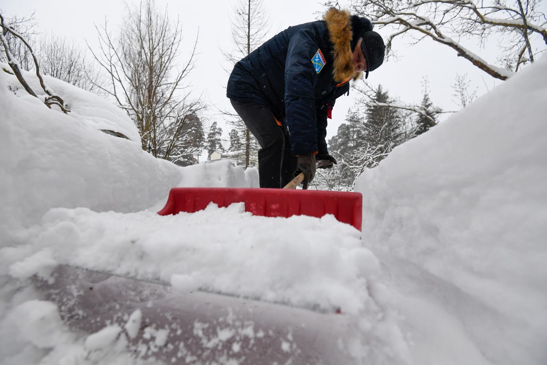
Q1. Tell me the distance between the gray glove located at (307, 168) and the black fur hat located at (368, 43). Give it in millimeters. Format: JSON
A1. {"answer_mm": 611}

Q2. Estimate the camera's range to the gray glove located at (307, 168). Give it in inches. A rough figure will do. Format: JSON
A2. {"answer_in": 43}

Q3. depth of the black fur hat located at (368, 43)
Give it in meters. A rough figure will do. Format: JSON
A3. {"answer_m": 1.16}

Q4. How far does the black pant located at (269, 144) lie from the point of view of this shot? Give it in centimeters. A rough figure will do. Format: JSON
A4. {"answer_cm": 136}

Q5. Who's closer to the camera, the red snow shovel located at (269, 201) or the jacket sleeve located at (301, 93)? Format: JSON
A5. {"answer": "red snow shovel"}

